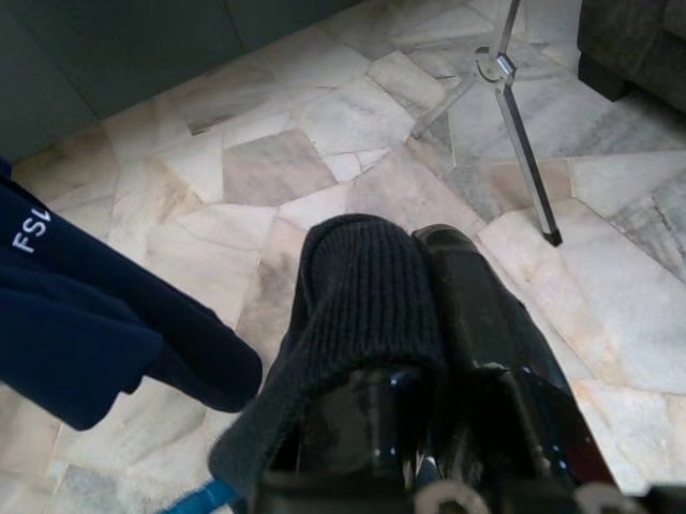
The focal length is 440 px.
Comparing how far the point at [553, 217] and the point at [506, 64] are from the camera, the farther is the point at [553, 217].
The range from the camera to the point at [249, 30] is ninety-seven centimetres.
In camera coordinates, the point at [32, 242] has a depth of forty centimetres.
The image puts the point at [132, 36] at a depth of eighty-eight centimetres.
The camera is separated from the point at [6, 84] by eighty-six centimetres.
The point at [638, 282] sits seventy-nine centimetres from the camera.
